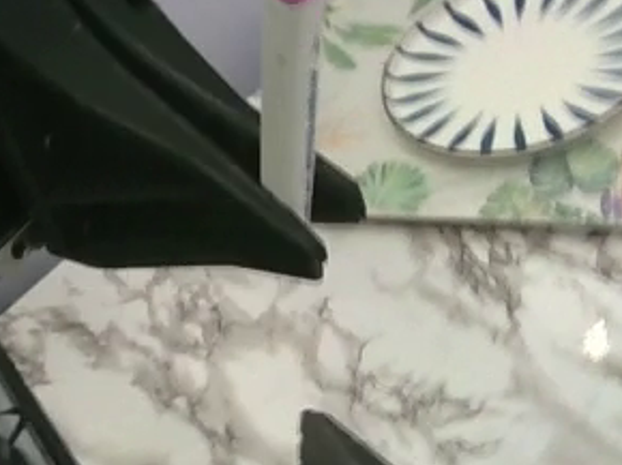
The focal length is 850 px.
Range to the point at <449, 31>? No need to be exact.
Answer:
Approximately 74 cm.
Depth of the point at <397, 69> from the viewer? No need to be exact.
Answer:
Approximately 73 cm.
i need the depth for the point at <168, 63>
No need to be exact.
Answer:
Approximately 22 cm.
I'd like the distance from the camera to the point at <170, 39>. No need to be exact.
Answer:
Approximately 22 cm.
